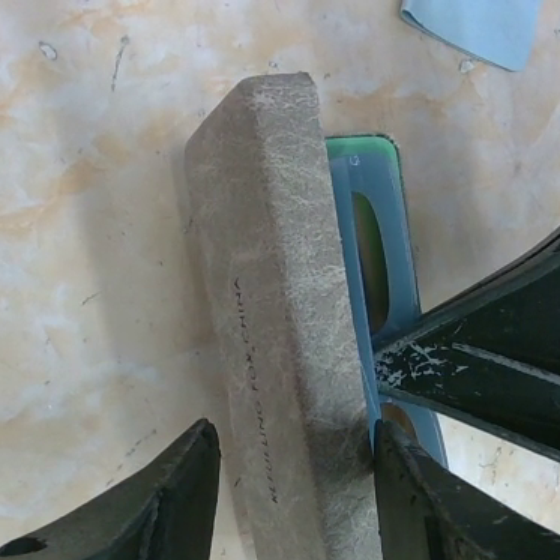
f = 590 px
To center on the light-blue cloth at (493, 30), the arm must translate right.
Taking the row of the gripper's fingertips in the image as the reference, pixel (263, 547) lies below it.
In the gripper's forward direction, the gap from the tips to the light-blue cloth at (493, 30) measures 19.1 centimetres.
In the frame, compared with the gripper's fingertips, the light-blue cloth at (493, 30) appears higher.
